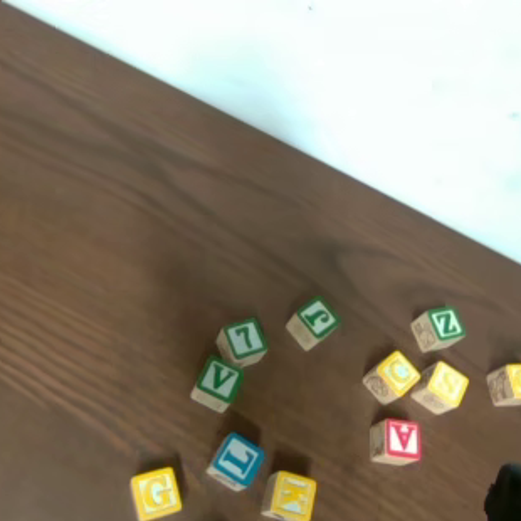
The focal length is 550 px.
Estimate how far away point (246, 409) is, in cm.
44.8
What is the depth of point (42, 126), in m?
0.529
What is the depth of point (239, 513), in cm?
41.3
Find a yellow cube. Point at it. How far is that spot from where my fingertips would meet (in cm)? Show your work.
Where the fingertips would meet: pixel (215, 496), depth ~ 9.5 cm
Yellow cube: pixel (155, 489), depth ~ 38.1 cm
Forward = object depth - fingertip depth = 38.1 - 9.5 = 28.6 cm
Right of the fingertips ~ -4.5 cm
Down from the fingertips ~ 9.7 cm
Distance = sqrt(forward**2 + right**2 + down**2) = sqrt(28.6**2 + (-4.5)**2 + 9.7**2) = 30.5 cm
